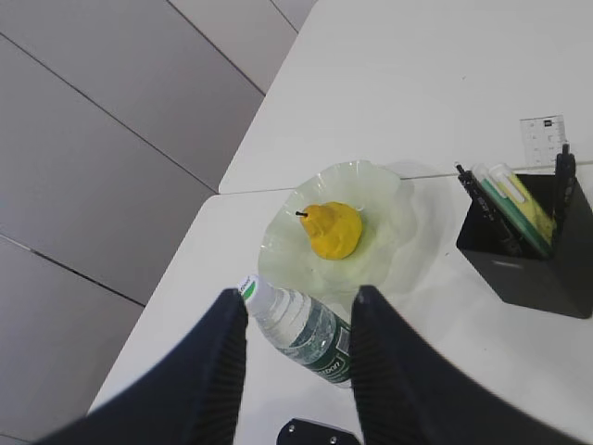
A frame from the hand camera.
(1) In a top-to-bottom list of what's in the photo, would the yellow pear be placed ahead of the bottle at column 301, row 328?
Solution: yes
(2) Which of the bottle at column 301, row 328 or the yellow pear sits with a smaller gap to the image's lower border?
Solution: the bottle
